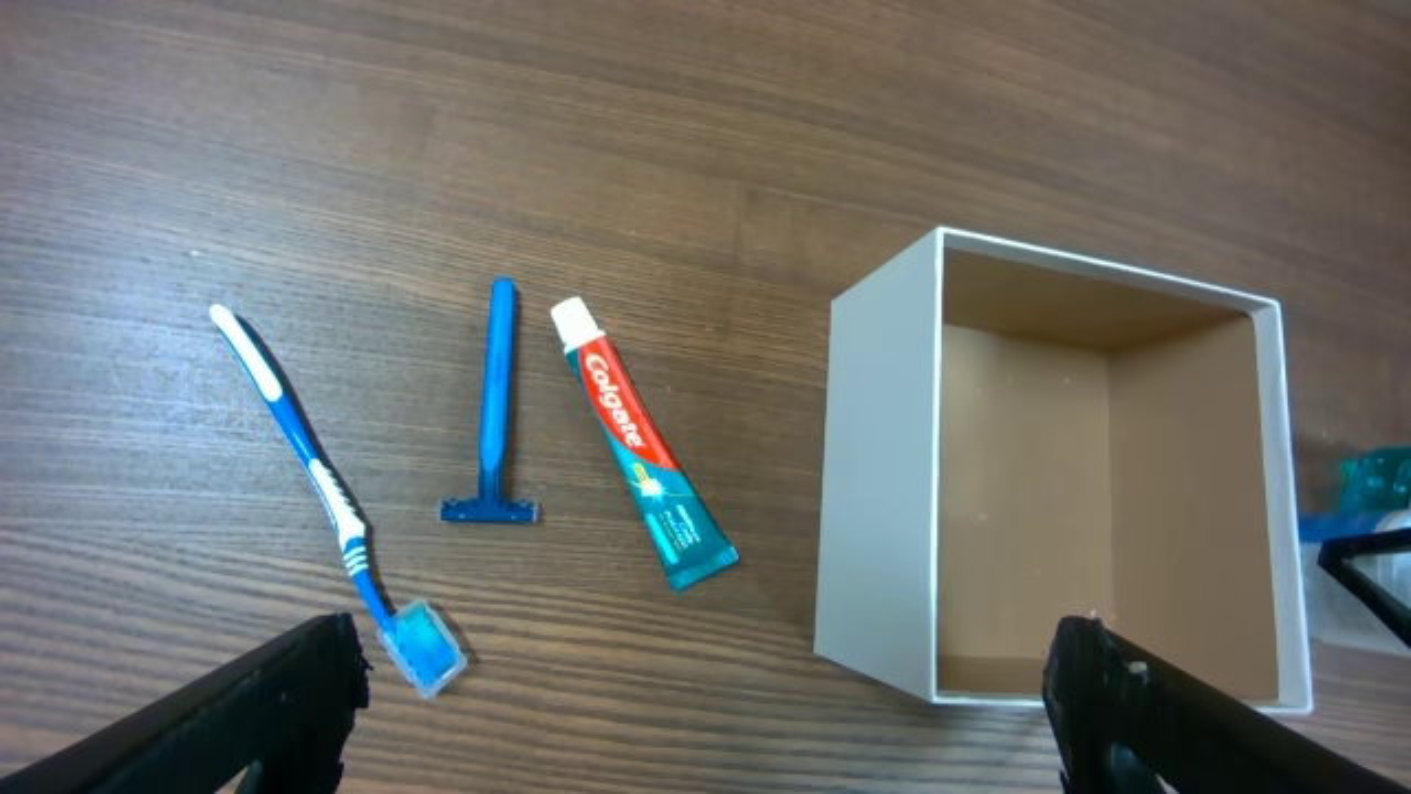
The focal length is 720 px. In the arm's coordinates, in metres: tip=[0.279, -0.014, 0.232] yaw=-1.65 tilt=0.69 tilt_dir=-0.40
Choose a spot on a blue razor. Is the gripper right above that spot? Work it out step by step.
Blue razor: pixel (488, 508)
Where the gripper would land: (570, 570)
Offset right in the image ≈ -0.037 m
Offset up in the image ≈ 0.027 m
Image right, in the arm's axes = (cos(yaw), sin(yaw)) = (cos(-1.65), sin(-1.65)) = (-0.079, -0.997)
Image up, in the arm's axes = (-sin(yaw), cos(yaw)) = (0.997, -0.079)
Move = offset right × image right + offset up × image up = -0.037 × (-0.079, -0.997) + 0.027 × (0.997, -0.079) = (0.030, 0.035) m
New position = tip + move = (0.279, -0.014) + (0.030, 0.035) = (0.309, 0.021) m
Length of the move = √(0.030² + 0.035²) = 0.046 m
Lined up (within 0.02 m)? 0.046 ≥ 0.02, so no
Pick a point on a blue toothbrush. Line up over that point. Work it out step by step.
Blue toothbrush: pixel (419, 640)
Where the gripper would land: (570, 570)
Offset right in the image ≈ -0.062 m
Offset up in the image ≈ -0.028 m
Image right, in the arm's axes = (cos(yaw), sin(yaw)) = (cos(-1.65), sin(-1.65)) = (-0.079, -0.997)
Image up, in the arm's axes = (-sin(yaw), cos(yaw)) = (0.997, -0.079)
Move = offset right × image right + offset up × image up = -0.062 × (-0.079, -0.997) + (-0.028) × (0.997, -0.079) = (-0.023, 0.064) m
New position = tip + move = (0.279, -0.014) + (-0.023, 0.064) = (0.256, 0.050) m
Length of the move = √((-0.023)² + 0.064²) = 0.068 m
Lined up already (within 0.02 m)? 0.068 ≥ 0.02, so no
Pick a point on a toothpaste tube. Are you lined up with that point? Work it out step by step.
Toothpaste tube: pixel (697, 552)
Where the gripper would land: (570, 570)
Offset right in the image ≈ 0.058 m
Offset up in the image ≈ 0.009 m
Image right, in the arm's axes = (cos(yaw), sin(yaw)) = (cos(-1.65), sin(-1.65)) = (-0.079, -0.997)
Image up, in the arm's axes = (-sin(yaw), cos(yaw)) = (0.997, -0.079)
Move = offset right × image right + offset up × image up = 0.058 × (-0.079, -0.997) + 0.009 × (0.997, -0.079) = (0.004, -0.059) m
New position = tip + move = (0.279, -0.014) + (0.004, -0.059) = (0.283, -0.073) m
Length of the move = √(0.004² + (-0.059)²) = 0.059 m
Lined up (within 0.02 m)? 0.059 ≥ 0.02, so no
